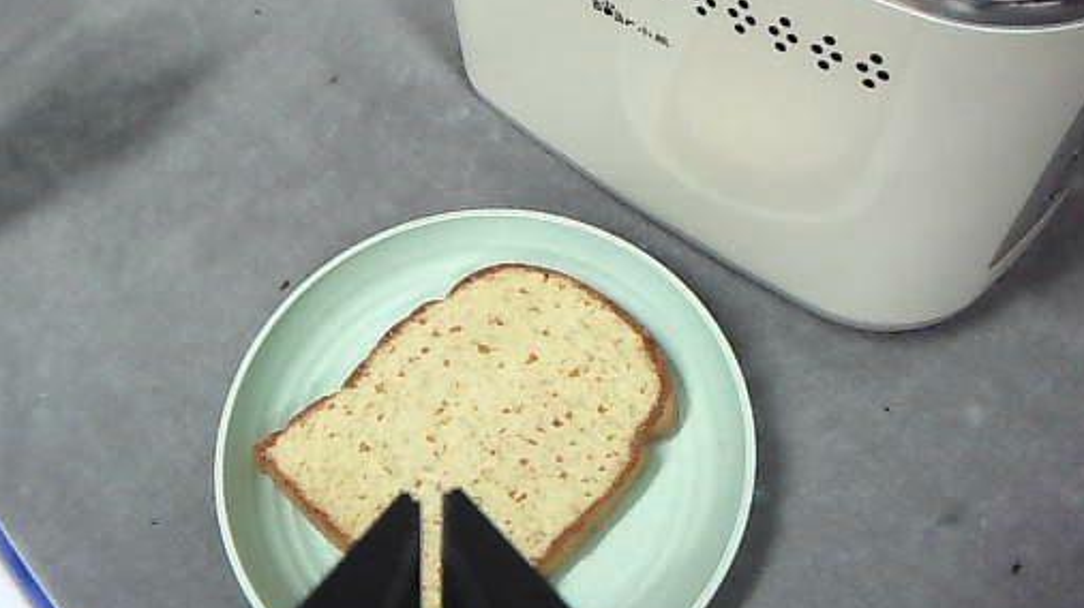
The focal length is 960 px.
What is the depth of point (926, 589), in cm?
32.8
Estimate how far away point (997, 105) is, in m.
0.255
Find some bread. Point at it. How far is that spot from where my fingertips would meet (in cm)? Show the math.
Where the fingertips would meet: at (433, 519), depth ≈ 12.3 cm
Bread: at (521, 392), depth ≈ 36.7 cm
Ahead = object depth − fingertip depth = 36.7 − 12.3 = 24.4 cm
Right of the fingertips ≈ 3.5 cm
Down from the fingertips ≈ 1.0 cm
Distance = √(ahead² + right² + down²) = √(24.4² + 3.5² + 1.0²) = 24.7 cm
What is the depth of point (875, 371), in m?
0.370
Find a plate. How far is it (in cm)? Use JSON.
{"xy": [639, 581], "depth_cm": 34.2}
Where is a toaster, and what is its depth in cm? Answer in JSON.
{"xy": [787, 7], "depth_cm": 26.7}
